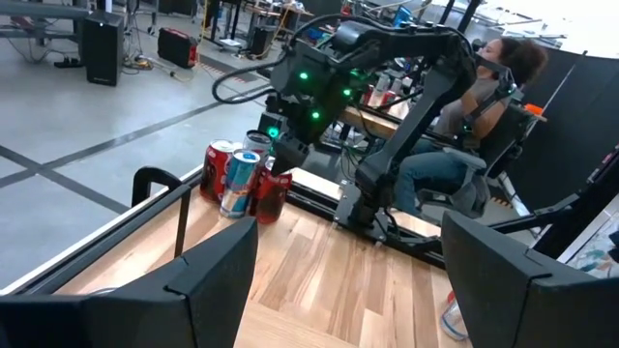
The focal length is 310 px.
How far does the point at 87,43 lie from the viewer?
300.6 cm

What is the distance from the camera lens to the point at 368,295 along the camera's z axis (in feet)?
1.886

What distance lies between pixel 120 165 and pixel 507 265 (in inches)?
98.71

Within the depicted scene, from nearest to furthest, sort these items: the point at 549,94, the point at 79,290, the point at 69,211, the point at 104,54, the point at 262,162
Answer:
the point at 79,290
the point at 262,162
the point at 69,211
the point at 104,54
the point at 549,94

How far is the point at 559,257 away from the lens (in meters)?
0.628

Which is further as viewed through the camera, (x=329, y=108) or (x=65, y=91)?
(x=65, y=91)

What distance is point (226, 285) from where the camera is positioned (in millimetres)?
78

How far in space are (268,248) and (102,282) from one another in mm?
267

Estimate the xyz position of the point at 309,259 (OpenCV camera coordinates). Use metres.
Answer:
(-0.005, 0.161, 0.607)

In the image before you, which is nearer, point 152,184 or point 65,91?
point 152,184

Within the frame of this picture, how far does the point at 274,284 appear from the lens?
0.528 meters

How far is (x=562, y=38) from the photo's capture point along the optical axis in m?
4.097

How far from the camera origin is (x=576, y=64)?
340.0 cm

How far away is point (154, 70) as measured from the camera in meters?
4.041

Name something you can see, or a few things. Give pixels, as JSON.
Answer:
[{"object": "person", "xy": [484, 87]}]

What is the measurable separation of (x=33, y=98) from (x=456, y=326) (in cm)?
337.0

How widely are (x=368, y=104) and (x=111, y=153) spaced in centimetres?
185.6

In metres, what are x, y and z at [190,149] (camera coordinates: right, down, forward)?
(-1.033, -0.232, 2.660)
